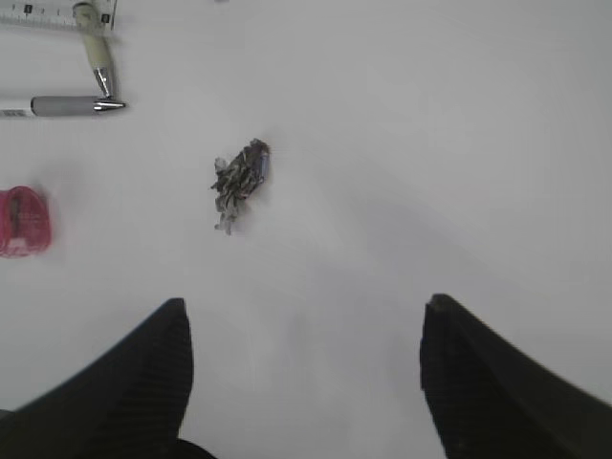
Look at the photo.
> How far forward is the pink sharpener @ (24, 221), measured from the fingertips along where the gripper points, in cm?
15.2cm
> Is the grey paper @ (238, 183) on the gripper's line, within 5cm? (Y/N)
Y
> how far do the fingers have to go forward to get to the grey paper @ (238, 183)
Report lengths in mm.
148mm
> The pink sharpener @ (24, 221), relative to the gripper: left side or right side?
left
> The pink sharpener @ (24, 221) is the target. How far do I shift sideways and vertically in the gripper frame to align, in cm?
15.9cm left, 4.6cm down
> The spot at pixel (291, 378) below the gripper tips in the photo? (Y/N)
Y
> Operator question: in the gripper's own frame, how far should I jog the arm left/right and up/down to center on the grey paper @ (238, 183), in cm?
3.4cm left, 2.1cm down
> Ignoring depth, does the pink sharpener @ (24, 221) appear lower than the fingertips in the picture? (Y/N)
N
